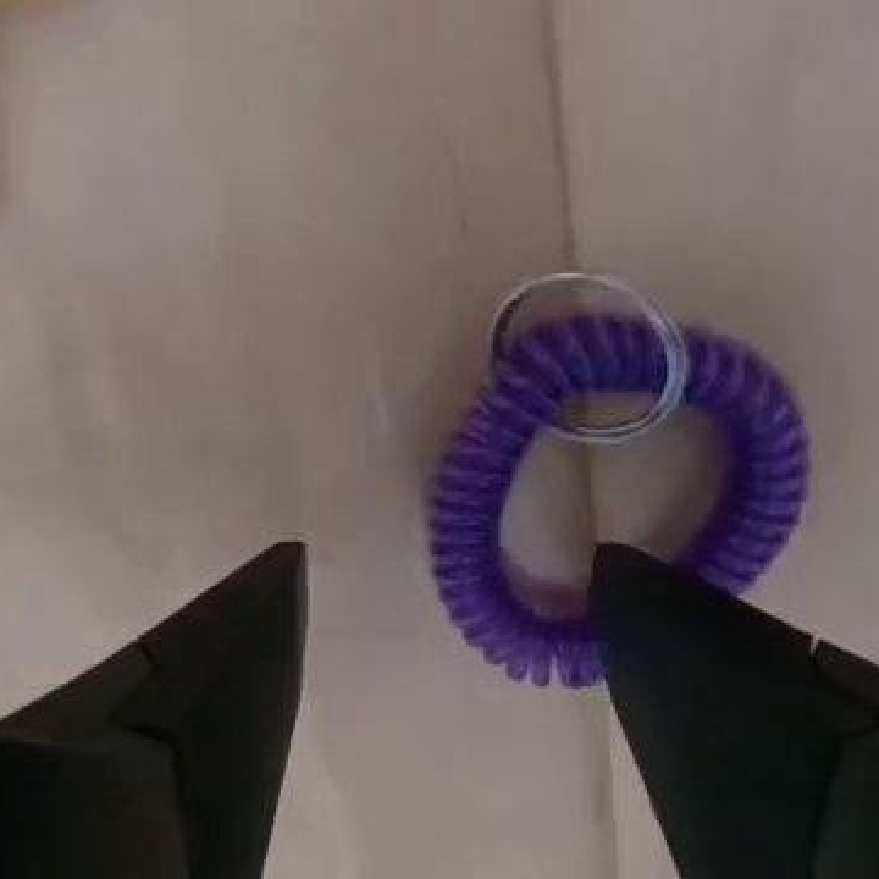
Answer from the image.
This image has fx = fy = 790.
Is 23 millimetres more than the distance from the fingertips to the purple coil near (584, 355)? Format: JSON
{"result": false}
